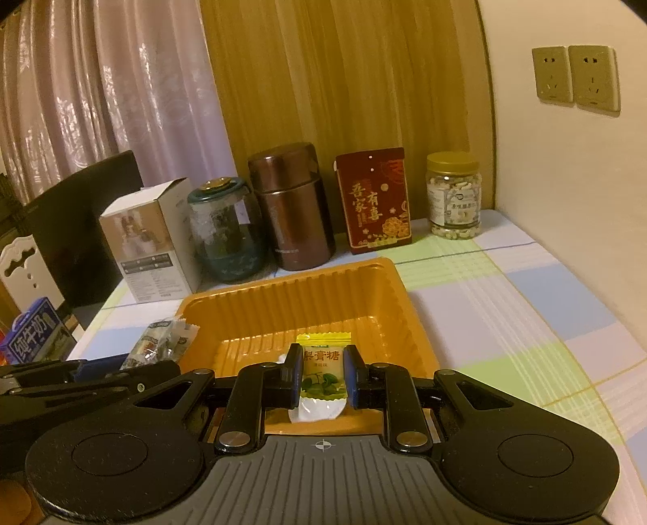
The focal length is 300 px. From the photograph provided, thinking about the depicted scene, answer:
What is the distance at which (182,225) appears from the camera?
0.466m

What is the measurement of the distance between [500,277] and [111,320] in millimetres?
666

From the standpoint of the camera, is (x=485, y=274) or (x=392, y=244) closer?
(x=485, y=274)

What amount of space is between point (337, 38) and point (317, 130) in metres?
0.176

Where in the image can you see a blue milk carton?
(32, 335)

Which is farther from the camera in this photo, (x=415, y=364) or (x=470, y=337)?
(x=470, y=337)

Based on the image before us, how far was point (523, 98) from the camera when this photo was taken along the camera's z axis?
0.361 m

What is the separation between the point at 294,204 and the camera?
45.1cm

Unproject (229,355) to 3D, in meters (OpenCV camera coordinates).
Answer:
(-0.118, 0.096, 0.362)

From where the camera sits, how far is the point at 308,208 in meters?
0.460

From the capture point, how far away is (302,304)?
0.369 meters

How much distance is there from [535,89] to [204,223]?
1.907 ft

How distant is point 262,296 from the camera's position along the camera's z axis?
36.7 centimetres

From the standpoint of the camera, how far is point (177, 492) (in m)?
0.039

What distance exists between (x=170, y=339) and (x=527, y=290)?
41.8 centimetres

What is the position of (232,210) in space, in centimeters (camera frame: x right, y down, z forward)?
(-14.1, -10.9, 45.3)

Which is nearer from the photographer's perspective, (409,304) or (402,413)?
(402,413)

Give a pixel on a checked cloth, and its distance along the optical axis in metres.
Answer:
(526, 323), 0.303 metres

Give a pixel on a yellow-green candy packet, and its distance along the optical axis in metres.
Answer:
(322, 371), 0.124 metres

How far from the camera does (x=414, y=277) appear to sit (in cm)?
42.4
